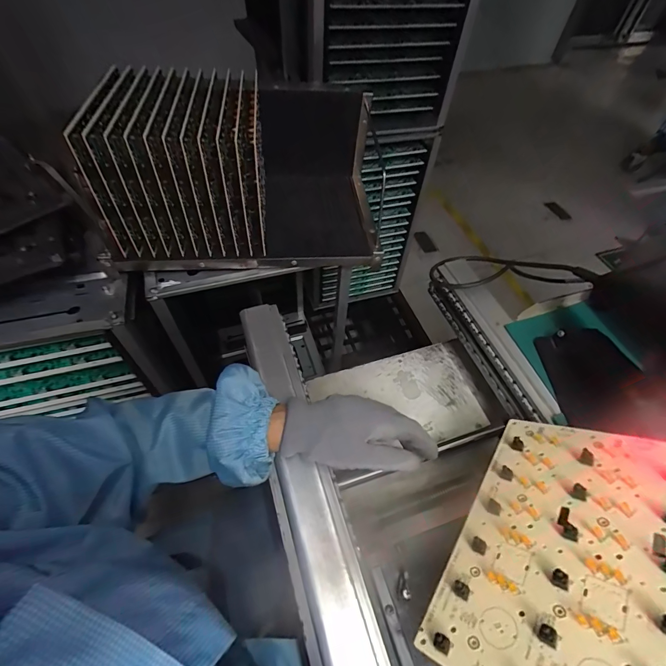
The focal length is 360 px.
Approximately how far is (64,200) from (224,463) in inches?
15.88

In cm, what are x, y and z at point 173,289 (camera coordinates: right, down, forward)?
(-22.7, -6.2, 51.0)

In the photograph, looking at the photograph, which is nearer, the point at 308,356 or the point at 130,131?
the point at 130,131

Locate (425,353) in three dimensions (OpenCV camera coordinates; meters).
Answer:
(0.145, 0.032, 0.565)

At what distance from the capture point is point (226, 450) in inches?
11.94

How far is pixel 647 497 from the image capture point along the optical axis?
0.256 m

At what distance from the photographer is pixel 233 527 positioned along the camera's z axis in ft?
1.705

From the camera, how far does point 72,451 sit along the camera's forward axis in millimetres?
293

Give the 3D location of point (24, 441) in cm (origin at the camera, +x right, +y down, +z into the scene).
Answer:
(-23.0, 8.1, 26.7)

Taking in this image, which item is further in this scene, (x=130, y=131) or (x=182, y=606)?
(x=130, y=131)

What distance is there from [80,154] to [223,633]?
0.464m

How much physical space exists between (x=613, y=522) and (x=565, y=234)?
2099 millimetres

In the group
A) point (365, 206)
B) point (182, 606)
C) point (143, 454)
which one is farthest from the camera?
point (365, 206)

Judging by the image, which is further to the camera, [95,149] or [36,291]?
[36,291]

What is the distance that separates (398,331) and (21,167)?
0.988 meters

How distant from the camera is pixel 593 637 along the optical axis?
20.6cm

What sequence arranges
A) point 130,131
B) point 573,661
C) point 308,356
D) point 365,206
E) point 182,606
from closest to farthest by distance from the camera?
1. point 573,661
2. point 182,606
3. point 130,131
4. point 365,206
5. point 308,356

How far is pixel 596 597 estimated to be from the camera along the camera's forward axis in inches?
8.68

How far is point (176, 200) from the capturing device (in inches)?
17.96

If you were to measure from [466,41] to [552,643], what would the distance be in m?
0.949

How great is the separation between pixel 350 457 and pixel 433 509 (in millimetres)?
155

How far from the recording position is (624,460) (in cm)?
28.6

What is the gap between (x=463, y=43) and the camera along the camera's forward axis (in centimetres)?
73.4
